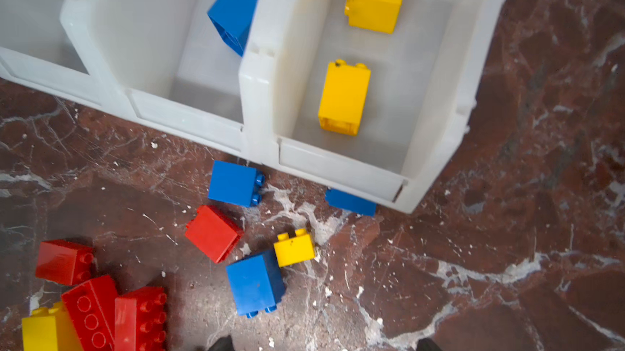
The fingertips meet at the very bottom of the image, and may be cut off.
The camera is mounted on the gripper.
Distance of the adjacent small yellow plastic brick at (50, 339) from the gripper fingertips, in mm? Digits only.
260
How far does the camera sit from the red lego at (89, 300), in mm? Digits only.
216
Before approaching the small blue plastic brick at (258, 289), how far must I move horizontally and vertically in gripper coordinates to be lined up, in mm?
left 47, down 52
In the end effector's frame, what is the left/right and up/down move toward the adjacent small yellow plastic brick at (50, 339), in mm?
left 227, down 98
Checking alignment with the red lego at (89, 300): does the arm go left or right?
left
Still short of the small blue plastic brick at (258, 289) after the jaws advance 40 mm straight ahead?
yes
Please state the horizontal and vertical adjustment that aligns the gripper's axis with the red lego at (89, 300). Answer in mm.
left 202, down 77
